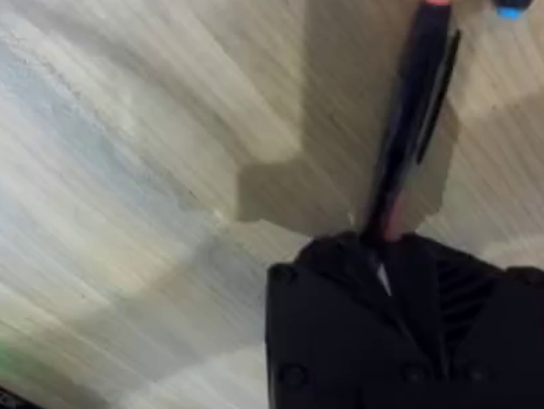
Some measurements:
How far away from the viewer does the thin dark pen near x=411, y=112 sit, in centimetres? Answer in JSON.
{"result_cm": 18.9}

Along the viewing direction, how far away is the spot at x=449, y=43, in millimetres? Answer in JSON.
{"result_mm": 173}

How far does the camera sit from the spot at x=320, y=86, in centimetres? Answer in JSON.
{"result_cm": 17.1}

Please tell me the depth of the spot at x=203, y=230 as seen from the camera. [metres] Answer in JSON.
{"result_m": 0.200}

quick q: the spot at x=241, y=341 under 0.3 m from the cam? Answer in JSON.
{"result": true}

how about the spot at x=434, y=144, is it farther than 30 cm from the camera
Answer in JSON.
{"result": false}

